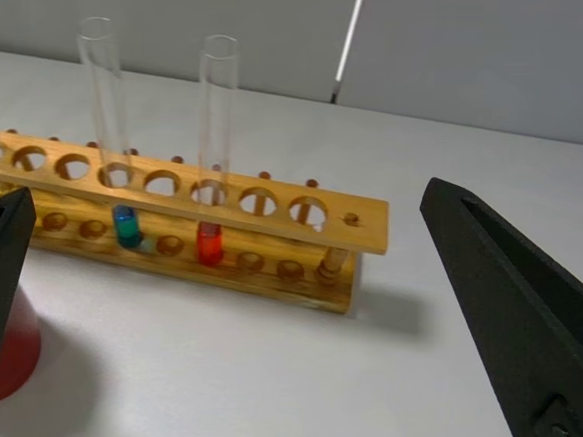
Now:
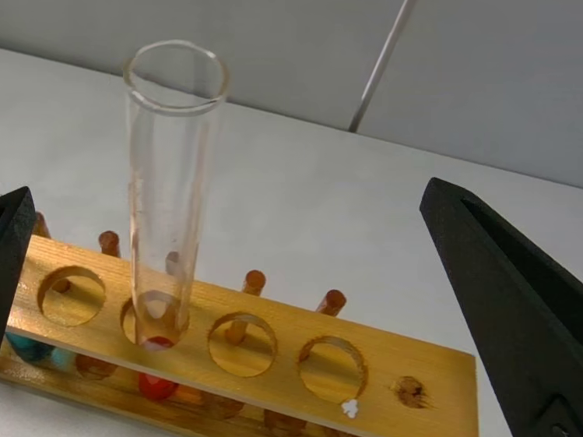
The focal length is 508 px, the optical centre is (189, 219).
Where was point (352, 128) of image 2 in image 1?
[332, 100]
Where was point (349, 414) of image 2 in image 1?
[317, 230]
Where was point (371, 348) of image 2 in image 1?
[330, 200]
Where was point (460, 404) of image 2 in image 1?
[378, 223]
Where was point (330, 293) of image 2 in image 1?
[309, 180]
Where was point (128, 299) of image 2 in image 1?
[194, 183]
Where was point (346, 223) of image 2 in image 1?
[330, 163]
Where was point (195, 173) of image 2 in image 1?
[229, 89]
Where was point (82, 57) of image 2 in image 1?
[136, 65]
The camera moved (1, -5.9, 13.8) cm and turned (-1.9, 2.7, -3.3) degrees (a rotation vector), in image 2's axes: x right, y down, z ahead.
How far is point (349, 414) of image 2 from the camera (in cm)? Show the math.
Same point in image 1: (317, 230)
Lens distortion: small
Corrected for the turn = (317, 230) rotated by (1.9, -2.7, 3.3) degrees = (291, 220)
Shift in y = 220 − 414 = -194 px
Pixels from centre = 220 − 219 = 1 px
Depth = (focal length × move down − pixels from centre × move ahead) ÷ shift = (508 × (-5.9) − 1 × 13.8) ÷ (-194) = (-2997.2 − 13.8) ÷ (-194) = -3011 ÷ (-194) = 15.5 cm
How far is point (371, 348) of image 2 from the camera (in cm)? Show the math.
Same point in image 1: (330, 200)
Lens distortion: small
Corrected for the turn = (330, 200) rotated by (1.9, -2.7, 3.3) degrees = (306, 191)
Shift in y = 191 − 348 = -157 px
Pixels from centre = 191 − 219 = -28 px
Depth = (focal length × move down − pixels from centre × move ahead) ÷ shift = (508 × (-5.9) − (-28) × 13.8) ÷ (-157) = (-2997.2 − (-386.4)) ÷ (-157) = -2610.8 ÷ (-157) = 16.6 cm
